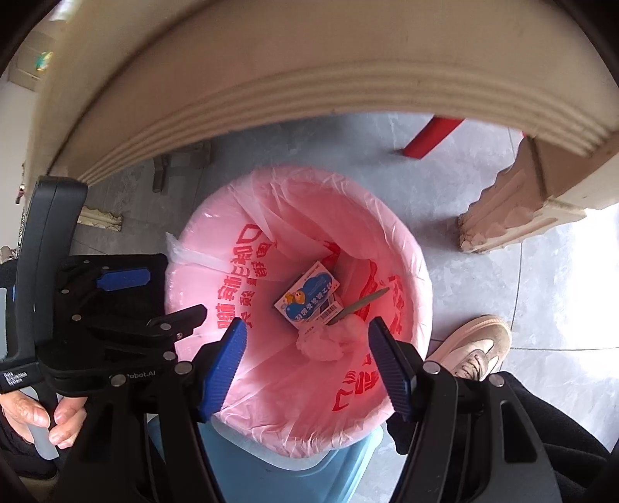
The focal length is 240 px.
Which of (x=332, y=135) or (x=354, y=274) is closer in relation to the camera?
(x=354, y=274)

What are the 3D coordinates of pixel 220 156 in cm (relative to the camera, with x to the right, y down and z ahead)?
(-23.9, -29.2, 58.4)

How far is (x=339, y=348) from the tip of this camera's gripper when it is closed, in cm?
24.5

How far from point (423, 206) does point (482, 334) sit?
0.835ft

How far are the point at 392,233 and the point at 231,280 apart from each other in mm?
218

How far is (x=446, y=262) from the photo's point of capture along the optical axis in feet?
1.24

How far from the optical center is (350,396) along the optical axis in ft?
0.66

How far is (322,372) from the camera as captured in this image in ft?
1.00

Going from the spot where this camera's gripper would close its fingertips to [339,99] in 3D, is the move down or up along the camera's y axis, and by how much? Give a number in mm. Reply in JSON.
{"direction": "up", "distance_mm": 106}

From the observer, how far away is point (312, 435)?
0.547ft

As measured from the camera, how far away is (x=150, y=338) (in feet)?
0.34

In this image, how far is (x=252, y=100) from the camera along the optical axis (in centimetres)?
9.0

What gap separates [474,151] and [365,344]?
0.44m

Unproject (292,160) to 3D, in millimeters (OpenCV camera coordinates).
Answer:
(-33, -228, 506)

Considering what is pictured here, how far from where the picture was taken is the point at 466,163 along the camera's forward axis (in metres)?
0.37

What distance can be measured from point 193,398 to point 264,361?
256mm

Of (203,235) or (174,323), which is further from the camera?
(203,235)

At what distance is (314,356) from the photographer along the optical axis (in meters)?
0.36

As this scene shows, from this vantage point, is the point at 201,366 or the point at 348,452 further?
the point at 348,452

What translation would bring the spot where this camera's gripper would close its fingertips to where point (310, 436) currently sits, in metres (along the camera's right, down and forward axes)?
(0.002, 0.116, 0.038)

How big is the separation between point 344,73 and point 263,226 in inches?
8.54

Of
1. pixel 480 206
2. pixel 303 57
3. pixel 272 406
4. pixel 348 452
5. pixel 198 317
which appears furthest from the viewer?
pixel 348 452

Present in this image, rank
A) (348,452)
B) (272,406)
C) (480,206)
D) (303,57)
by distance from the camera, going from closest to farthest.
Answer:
(303,57), (272,406), (480,206), (348,452)

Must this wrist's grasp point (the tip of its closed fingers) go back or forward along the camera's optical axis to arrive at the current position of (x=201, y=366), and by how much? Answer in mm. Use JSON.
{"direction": "back", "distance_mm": 51}

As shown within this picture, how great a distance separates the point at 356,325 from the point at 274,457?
0.24m

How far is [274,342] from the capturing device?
0.35m

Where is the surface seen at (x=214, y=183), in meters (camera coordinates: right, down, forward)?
(-0.248, -0.210, 0.581)
